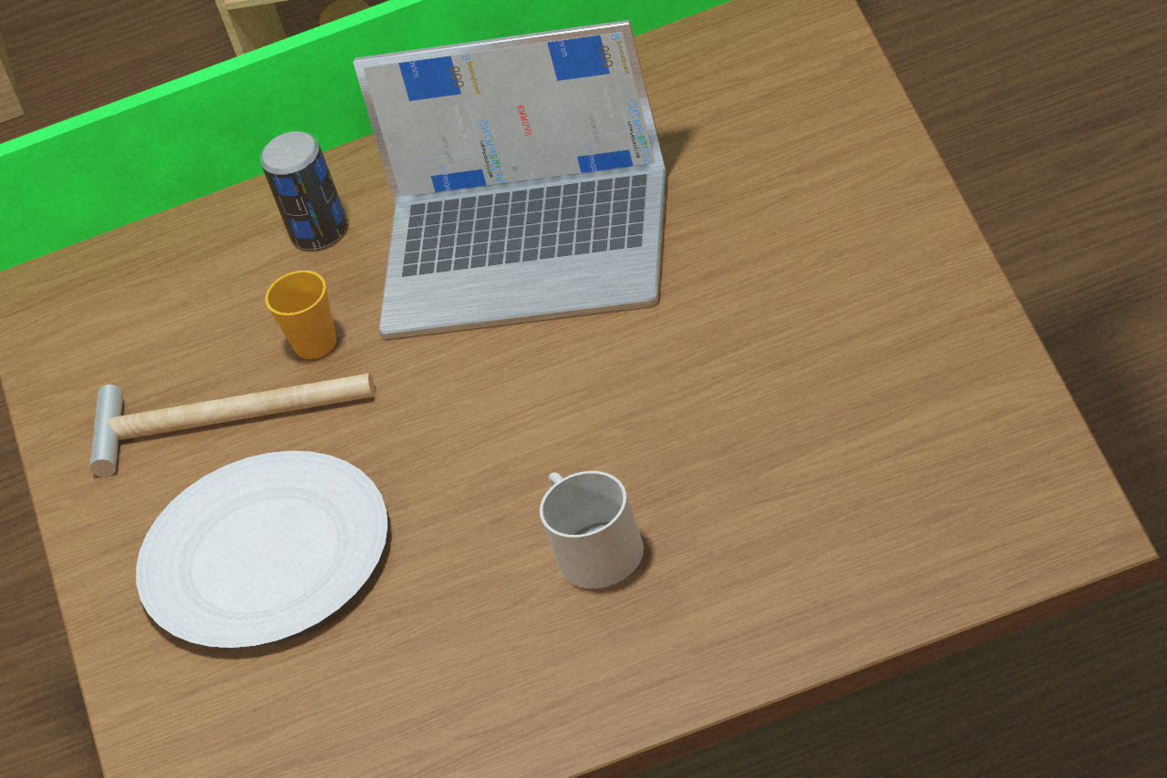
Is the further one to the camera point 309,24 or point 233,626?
point 309,24

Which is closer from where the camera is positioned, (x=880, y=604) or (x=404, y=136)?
(x=880, y=604)

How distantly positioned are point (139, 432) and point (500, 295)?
1.332 ft

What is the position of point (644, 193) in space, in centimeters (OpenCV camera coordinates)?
(6.5, -20.9, 453.2)

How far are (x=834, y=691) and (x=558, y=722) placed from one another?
0.266m

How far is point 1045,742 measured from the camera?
16.578 feet

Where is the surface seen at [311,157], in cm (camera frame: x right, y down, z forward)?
(-29.1, -24.8, 453.4)

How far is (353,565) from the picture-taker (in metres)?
4.250

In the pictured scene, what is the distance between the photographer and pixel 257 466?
172.34 inches

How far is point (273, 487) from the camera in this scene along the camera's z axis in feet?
14.302

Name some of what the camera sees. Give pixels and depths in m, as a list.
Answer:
- can (304, 190): 4.548 m
- laptop (517, 179): 4.581 m

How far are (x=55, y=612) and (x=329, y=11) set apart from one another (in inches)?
34.65

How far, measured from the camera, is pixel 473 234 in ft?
14.933

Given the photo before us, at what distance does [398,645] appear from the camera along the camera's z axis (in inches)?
164.38

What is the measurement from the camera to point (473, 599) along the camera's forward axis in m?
4.194

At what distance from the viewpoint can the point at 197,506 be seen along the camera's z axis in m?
4.361

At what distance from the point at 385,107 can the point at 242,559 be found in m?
0.549

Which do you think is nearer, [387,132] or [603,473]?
[603,473]
